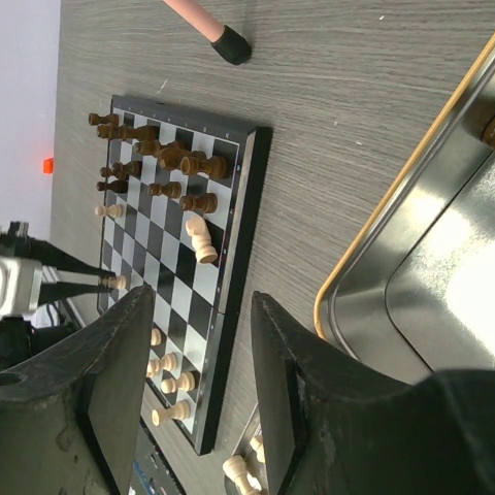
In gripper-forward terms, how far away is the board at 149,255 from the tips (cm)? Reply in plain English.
Measured along the approach axis, the fingertips are short of the board at 149,255 by 20 centimetres.

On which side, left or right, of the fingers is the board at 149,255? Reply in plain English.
In this image, the board at 149,255 sits on the gripper's left.

